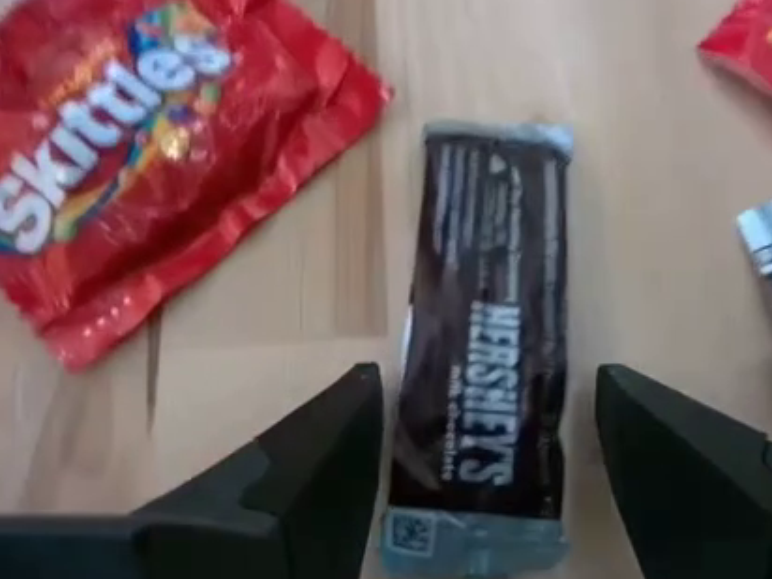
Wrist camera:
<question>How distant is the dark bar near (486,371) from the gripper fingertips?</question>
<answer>7 mm</answer>
